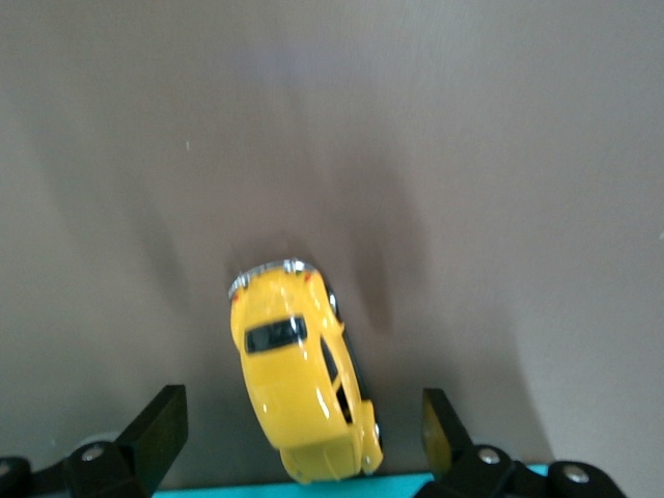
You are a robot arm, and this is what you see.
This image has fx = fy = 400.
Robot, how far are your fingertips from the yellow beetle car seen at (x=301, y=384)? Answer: 1.6 centimetres
